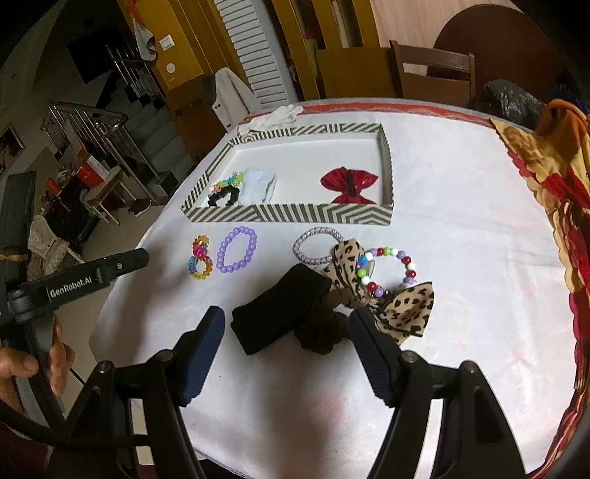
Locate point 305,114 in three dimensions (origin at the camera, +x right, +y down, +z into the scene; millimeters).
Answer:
(56, -369, 525)

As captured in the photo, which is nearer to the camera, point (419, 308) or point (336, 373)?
point (419, 308)

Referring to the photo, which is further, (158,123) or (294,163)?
(158,123)

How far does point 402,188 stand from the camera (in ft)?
0.957

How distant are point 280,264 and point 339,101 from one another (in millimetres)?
545

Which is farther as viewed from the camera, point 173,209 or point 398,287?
point 173,209

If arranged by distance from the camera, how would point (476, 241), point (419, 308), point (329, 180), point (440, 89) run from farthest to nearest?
point (440, 89), point (329, 180), point (476, 241), point (419, 308)

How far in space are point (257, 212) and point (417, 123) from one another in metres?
0.420

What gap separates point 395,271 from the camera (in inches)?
9.03

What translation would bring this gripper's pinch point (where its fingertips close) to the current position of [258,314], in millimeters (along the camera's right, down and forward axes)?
(-28, 26, 93)

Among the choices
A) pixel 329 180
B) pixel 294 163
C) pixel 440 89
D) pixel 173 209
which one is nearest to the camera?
pixel 329 180

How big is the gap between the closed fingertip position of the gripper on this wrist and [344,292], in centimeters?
9.9

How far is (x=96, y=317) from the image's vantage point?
1.441 metres

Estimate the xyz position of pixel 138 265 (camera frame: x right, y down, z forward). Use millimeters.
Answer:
(-133, 12, 174)

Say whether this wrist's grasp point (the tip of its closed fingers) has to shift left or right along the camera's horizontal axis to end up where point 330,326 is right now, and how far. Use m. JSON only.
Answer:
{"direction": "right", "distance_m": 0.041}

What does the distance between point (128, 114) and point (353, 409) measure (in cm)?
384.7

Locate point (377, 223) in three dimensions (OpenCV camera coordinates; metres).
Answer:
(0.117, -0.036, 0.266)

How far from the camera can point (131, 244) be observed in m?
1.809

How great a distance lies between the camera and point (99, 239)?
217.8 cm

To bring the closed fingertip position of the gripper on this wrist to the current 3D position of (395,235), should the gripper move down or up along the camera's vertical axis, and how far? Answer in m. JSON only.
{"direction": "up", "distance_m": 0.057}

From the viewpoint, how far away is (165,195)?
2064mm

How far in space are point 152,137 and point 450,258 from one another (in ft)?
9.651

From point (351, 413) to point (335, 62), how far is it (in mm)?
1160

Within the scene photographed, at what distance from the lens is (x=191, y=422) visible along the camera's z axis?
188 millimetres

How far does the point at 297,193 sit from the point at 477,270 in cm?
27.9

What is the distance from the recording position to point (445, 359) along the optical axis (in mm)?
160

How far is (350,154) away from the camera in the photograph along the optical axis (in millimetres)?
364
